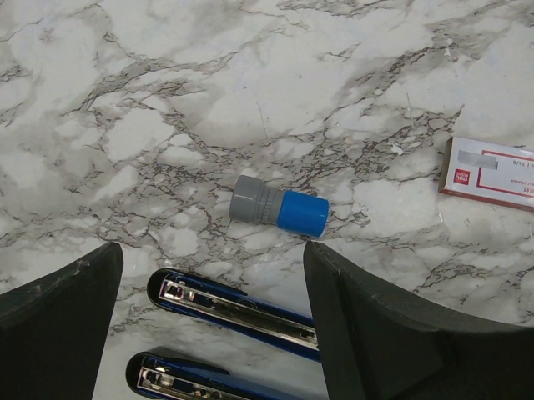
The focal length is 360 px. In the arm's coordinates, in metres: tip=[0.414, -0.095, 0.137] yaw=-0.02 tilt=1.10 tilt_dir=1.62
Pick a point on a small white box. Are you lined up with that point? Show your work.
Small white box: pixel (505, 175)
Going straight down, the gripper lands at: (242, 265)
Gap right in the image ≈ 0.179 m
Gap up in the image ≈ 0.058 m
Image right, in the arm's axes = (cos(yaw), sin(yaw)) = (cos(-0.02), sin(-0.02)) = (1.000, -0.020)
Image up, in the arm's axes = (-sin(yaw), cos(yaw)) = (0.020, 1.000)
Move = gap right · image right + gap up · image up = 0.179 · (1.000, -0.020) + 0.058 · (0.020, 1.000) = (0.180, 0.054) m
New position = tip + move = (0.414, -0.095) + (0.180, 0.054) = (0.594, -0.041) m
Length of the move = √(0.180² + 0.054²) = 0.188 m
Lined up (within 0.02 m)? 0.188 ≥ 0.02, so no
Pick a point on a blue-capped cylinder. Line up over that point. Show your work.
Blue-capped cylinder: pixel (294, 210)
Going straight down, the gripper lands at: (242, 265)
Gap right in the image ≈ 0.037 m
Gap up in the image ≈ 0.035 m
Image right, in the arm's axes = (cos(yaw), sin(yaw)) = (cos(-0.02), sin(-0.02)) = (1.000, -0.020)
Image up, in the arm's axes = (-sin(yaw), cos(yaw)) = (0.020, 1.000)
Move = gap right · image right + gap up · image up = 0.037 · (1.000, -0.020) + 0.035 · (0.020, 1.000) = (0.038, 0.034) m
New position = tip + move = (0.414, -0.095) + (0.038, 0.034) = (0.452, -0.061) m
Length of the move = √(0.038² + 0.034²) = 0.051 m
Lined up already (within 0.02 m)? 0.051 ≥ 0.02, so no
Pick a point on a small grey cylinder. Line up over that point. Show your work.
Small grey cylinder: pixel (256, 199)
Going straight down, the gripper lands at: (242, 265)
Gap right in the image ≈ 0.012 m
Gap up in the image ≈ 0.042 m
Image right, in the arm's axes = (cos(yaw), sin(yaw)) = (cos(-0.02), sin(-0.02)) = (1.000, -0.020)
Image up, in the arm's axes = (-sin(yaw), cos(yaw)) = (0.020, 1.000)
Move = gap right · image right + gap up · image up = 0.012 · (1.000, -0.020) + 0.042 · (0.020, 1.000) = (0.013, 0.042) m
New position = tip + move = (0.414, -0.095) + (0.013, 0.042) = (0.427, -0.053) m
Length of the move = √(0.013² + 0.042²) = 0.044 m
Lined up already (within 0.02 m)? 0.044 ≥ 0.02, so no
